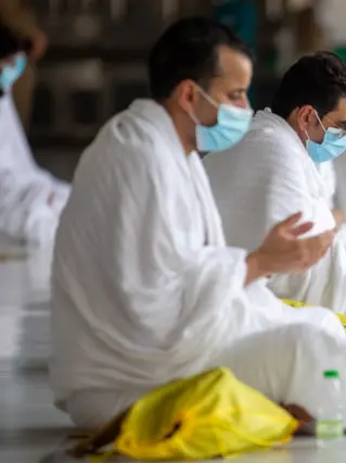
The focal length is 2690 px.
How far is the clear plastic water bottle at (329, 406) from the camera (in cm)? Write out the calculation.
Opposite edges: (329, 368), (329, 439)
Actual size ≈ 19.7 cm
Size in pixels = 439 - 368 = 71 px
Distance from the camera = focal length * actual size / size in pixels = 2690 * 19.7 / 71 = 746.4 cm
